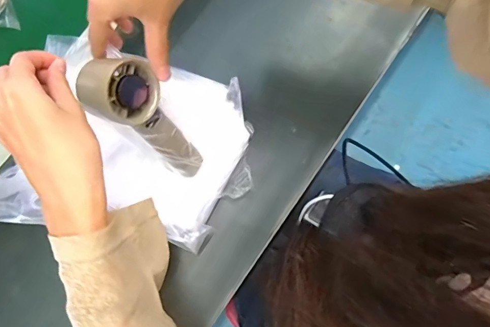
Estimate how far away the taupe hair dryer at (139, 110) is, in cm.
39.5
